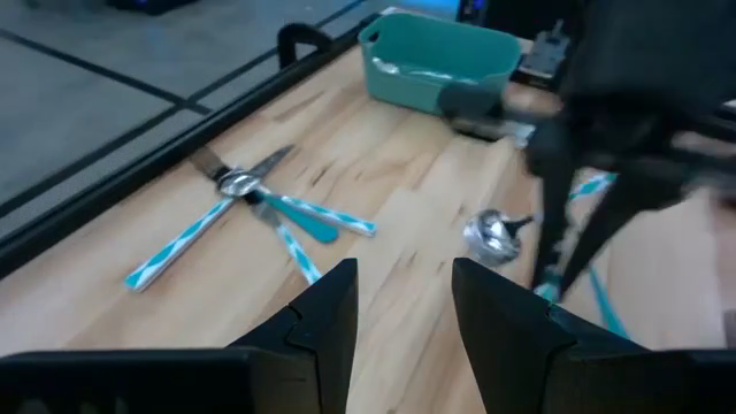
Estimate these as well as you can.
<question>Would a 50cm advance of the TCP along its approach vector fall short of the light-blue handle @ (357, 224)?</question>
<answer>No.</answer>
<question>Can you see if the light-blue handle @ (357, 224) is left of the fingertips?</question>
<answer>Yes.</answer>
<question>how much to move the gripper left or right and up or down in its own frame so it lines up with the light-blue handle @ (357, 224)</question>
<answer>Left by 2.5cm; down by 8.0cm.</answer>
